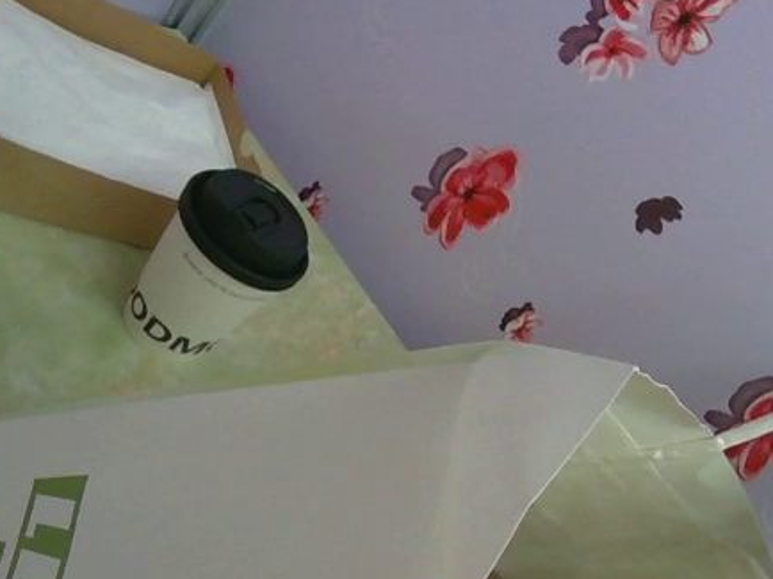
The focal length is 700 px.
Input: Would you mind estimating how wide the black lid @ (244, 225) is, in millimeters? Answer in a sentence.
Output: The black lid @ (244, 225) measures 85 mm across.
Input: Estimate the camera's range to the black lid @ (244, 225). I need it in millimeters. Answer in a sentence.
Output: In camera coordinates, the black lid @ (244, 225) has a depth of 403 mm.
